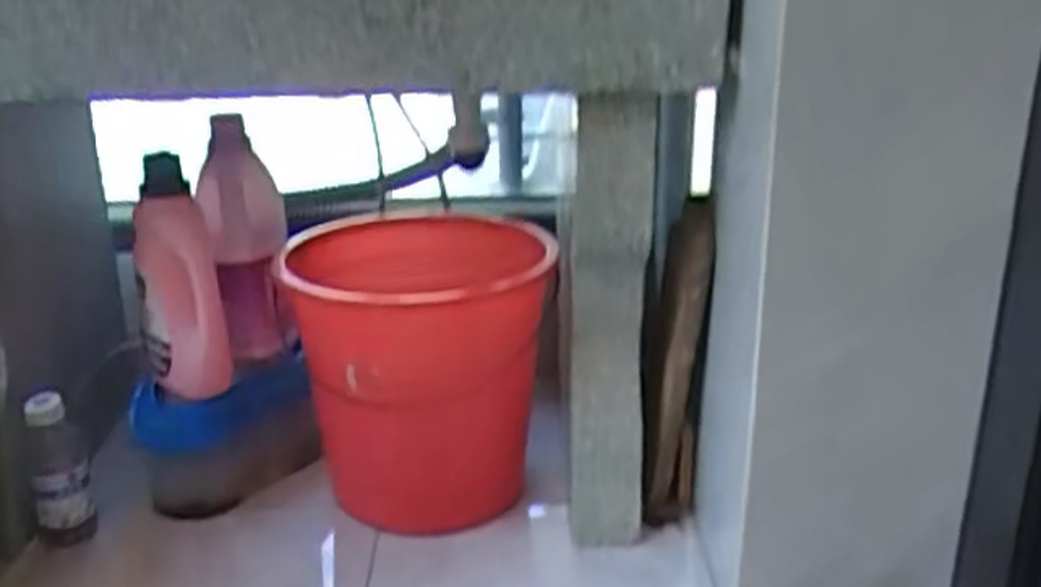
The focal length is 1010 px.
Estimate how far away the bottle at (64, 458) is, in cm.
123.8
